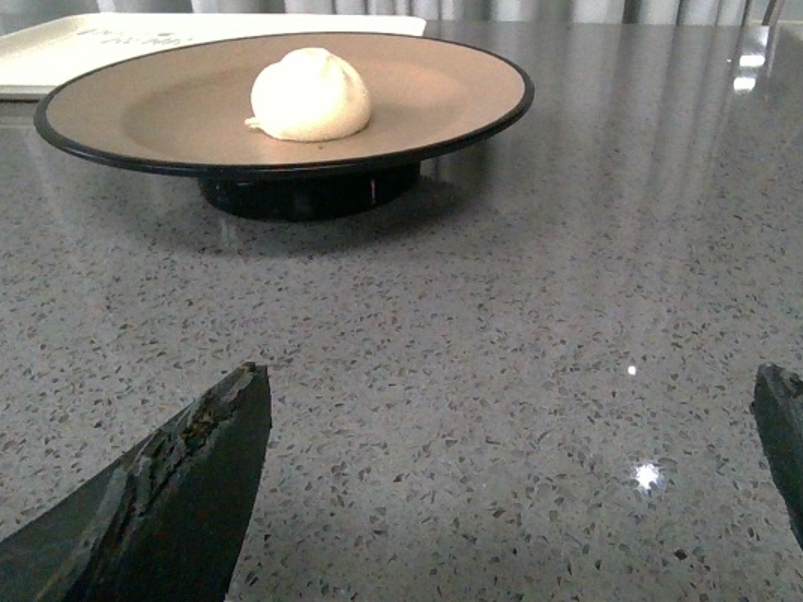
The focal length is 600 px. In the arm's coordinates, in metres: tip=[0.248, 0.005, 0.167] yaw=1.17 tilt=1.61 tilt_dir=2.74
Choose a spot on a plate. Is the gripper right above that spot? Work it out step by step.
Plate: pixel (165, 113)
Where the gripper would land: (494, 588)
Offset right in the image ≈ -0.152 m
Offset up in the image ≈ 0.215 m
Image right, in the arm's axes = (cos(yaw), sin(yaw)) = (cos(1.17), sin(1.17)) = (0.390, 0.921)
Image up, in the arm's axes = (-sin(yaw), cos(yaw)) = (-0.921, 0.390)
Move = offset right × image right + offset up × image up = -0.152 × (0.390, 0.921) + 0.215 × (-0.921, 0.390) = (-0.257, -0.056) m
Goal = tip + move = (0.248, 0.005) + (-0.257, -0.056) = (-0.009, -0.051) m
Length of the move = √((-0.257)² + (-0.056)²) = 0.263 m
Lined up (within 0.02 m)? 0.263 ≥ 0.02, so no
